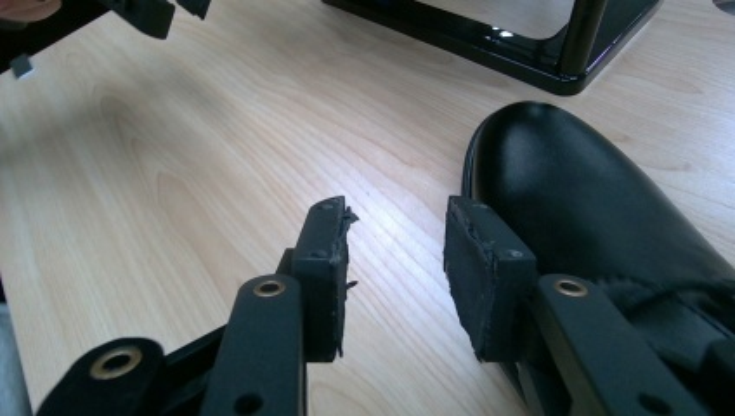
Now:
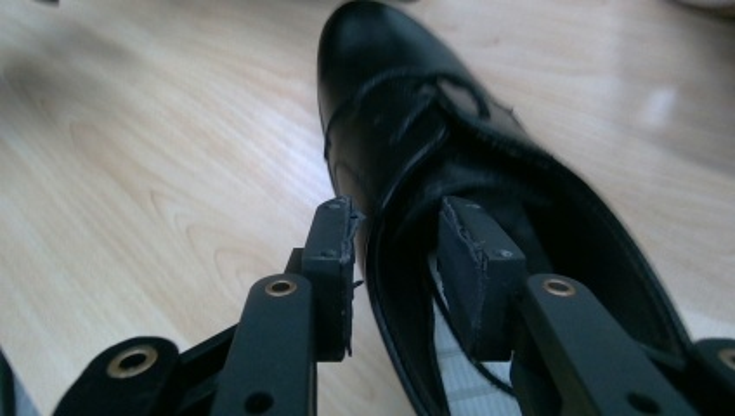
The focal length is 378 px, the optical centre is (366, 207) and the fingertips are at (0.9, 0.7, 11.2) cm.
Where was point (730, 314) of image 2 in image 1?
out of view
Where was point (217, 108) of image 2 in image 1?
[324, 189]
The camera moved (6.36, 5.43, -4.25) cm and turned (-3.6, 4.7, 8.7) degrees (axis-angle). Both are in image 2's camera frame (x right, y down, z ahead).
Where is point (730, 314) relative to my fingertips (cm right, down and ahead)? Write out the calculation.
Match in image 1: out of view, so can't triangulate
Depth ≈ 16.4 cm
Right of the camera = (x − centre x) × depth ÷ focal length = (730 − 366) × 16.4 ÷ 378 = 15.8 cm
Down from the camera = (y − centre y) × depth ÷ focal length = (314 − 207) × 16.4 ÷ 378 = 4.6 cm
Offset = (right, down, depth) − fingertips = (15.8, 4.6, 16.4) − (0.9, 0.7, 11.2) = (14.9, 3.9, 5.2) cm
Between the fingers? no
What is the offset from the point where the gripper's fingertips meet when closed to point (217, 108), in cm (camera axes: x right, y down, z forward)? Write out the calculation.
Match in image 1: (324, 189)
Lens distortion: small
With the camera's turn undone = (324, 189) rotated by (3.6, -4.7, -8.7) degrees = (288, 174)
Shift in x = 288 − 217 = 71 px
Pixels from centre = 288 − 366 = -78 px
Depth = (focal length × move right − pixels from centre × move ahead) ÷ shift = (378 × 6.36 − (-78) × (-4.25)) ÷ 71 = (2404.08 − 331.5) ÷ 71 = 2072.58 ÷ 71 = 29.2 cm
Right of the camera = (x − centre x) × depth ÷ focal length = (217 − 366) × 29.2 ÷ 378 = -11.5 cm
Down from the camera = (y − centre y) × depth ÷ focal length = (108 − 207) × 29.2 ÷ 378 = -7.6 cm
Offset = (right, down, depth) − fingertips = (-11.5, -7.6, 29.2) − (0.9, 0.7, 11.2) = (-12.4, -8.3, 18.0) cm
Between the fingers? no
